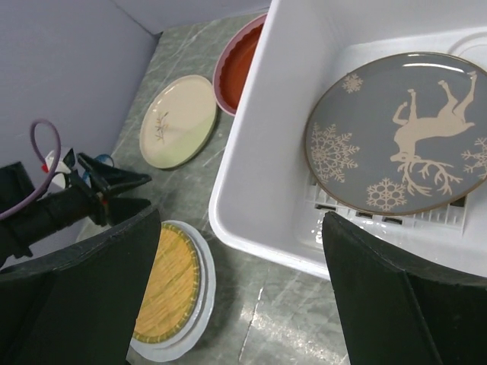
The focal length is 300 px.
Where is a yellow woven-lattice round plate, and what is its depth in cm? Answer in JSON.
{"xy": [173, 285], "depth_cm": 45.8}
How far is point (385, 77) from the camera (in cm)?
37.9
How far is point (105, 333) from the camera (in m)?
0.096
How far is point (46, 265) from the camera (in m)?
0.079
